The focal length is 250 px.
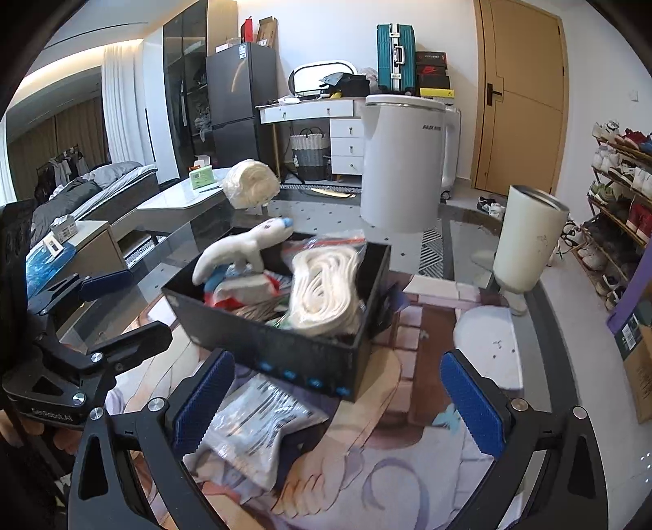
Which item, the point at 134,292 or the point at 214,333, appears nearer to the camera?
the point at 214,333

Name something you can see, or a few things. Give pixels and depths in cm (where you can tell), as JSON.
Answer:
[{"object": "clear plastic bag", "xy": [256, 428]}, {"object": "box", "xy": [285, 346], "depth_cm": 15.6}]

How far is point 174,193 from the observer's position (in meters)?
1.058

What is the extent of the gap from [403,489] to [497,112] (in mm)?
2519

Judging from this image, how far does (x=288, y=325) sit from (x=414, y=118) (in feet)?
1.054

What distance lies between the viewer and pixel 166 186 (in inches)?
60.91

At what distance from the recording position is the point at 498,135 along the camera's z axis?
161.4 cm

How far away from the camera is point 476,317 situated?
245 millimetres

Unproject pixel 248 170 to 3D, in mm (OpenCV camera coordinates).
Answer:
(-193, -241, 477)

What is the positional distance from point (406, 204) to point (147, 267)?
1.507ft

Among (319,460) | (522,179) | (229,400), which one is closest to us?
(319,460)

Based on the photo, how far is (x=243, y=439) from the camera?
13.6 cm

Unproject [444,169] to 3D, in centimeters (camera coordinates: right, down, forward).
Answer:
(20.2, -21.4, 41.2)

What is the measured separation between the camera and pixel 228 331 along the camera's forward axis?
0.566 ft

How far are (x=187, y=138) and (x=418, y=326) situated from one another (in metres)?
3.092

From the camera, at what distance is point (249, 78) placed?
150.8 centimetres

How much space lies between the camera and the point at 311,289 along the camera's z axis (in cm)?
17.7

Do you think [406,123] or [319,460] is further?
[406,123]
